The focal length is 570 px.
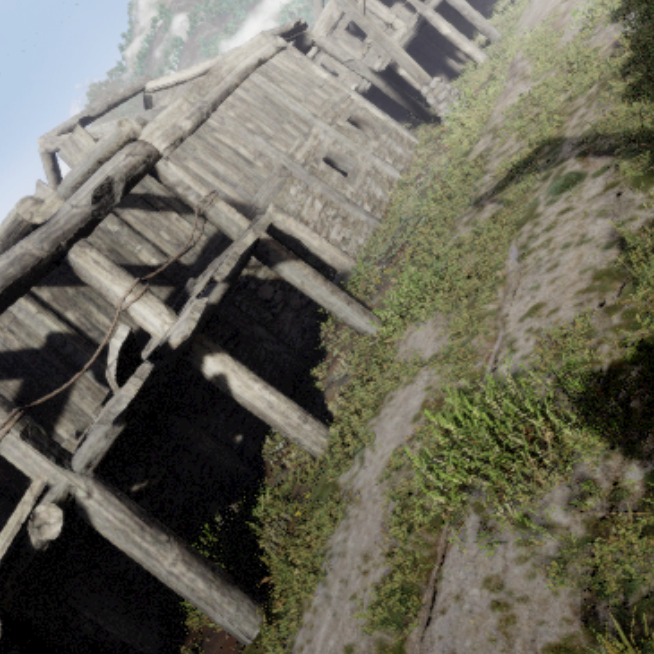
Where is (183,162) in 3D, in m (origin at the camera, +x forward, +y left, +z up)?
(12.15, 3.21, 3.71)

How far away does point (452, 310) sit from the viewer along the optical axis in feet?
24.4

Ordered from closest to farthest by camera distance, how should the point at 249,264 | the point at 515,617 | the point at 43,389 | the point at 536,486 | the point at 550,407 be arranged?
the point at 515,617 → the point at 536,486 → the point at 550,407 → the point at 43,389 → the point at 249,264

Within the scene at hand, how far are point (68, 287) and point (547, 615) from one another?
8.26 meters

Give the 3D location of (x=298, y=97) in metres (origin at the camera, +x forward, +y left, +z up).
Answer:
(15.47, 0.83, 6.55)

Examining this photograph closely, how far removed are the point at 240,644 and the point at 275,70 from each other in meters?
14.0

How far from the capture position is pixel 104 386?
895 centimetres

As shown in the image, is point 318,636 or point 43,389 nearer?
point 318,636

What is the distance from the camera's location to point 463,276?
7907mm

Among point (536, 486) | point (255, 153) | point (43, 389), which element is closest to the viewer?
point (536, 486)

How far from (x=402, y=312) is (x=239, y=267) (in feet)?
8.31

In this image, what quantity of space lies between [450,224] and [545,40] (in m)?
6.53

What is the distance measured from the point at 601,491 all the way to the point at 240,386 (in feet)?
15.5

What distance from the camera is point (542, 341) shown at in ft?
17.5

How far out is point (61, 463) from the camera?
6.08m

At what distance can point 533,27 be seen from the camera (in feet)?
49.1

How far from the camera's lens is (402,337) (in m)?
8.09

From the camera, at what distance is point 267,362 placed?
10.9 m

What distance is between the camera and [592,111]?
26.7ft

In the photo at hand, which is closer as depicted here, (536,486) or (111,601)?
(536,486)

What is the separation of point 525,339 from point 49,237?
5.79m

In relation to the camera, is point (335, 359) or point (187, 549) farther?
point (335, 359)

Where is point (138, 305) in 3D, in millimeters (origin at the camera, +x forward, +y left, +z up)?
(7436, 2503, 320)
